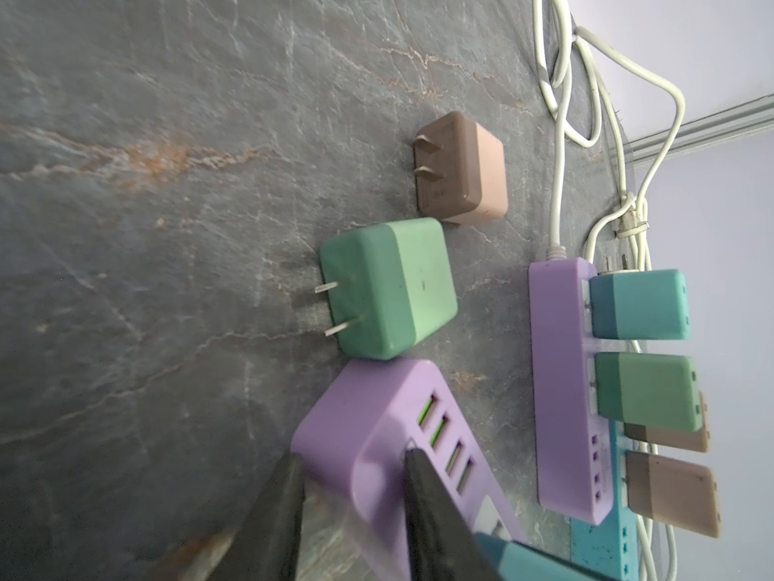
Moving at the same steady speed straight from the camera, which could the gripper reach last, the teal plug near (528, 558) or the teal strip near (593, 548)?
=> the teal strip
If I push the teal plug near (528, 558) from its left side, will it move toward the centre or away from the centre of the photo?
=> away from the centre
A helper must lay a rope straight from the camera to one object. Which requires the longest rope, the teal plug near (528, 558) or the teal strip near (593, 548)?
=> the teal strip
